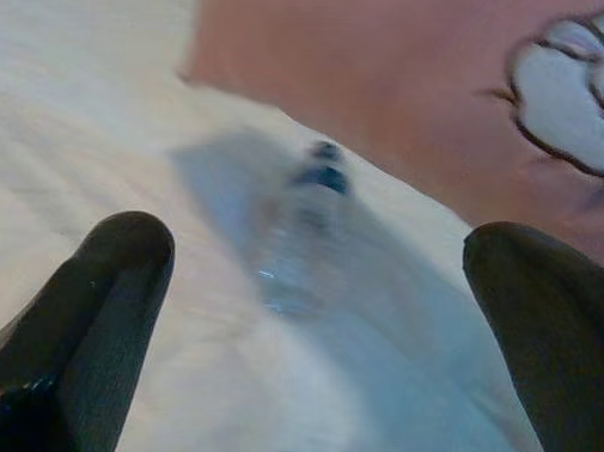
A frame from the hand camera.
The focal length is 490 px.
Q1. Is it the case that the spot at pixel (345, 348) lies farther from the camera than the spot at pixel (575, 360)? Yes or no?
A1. yes

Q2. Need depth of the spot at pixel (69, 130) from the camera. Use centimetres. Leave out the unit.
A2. 42.3

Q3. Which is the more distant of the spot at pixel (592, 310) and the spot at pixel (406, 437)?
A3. spot at pixel (406, 437)

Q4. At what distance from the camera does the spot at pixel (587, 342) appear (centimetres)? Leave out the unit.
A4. 7.1

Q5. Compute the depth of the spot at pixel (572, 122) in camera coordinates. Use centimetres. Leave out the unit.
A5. 18.8

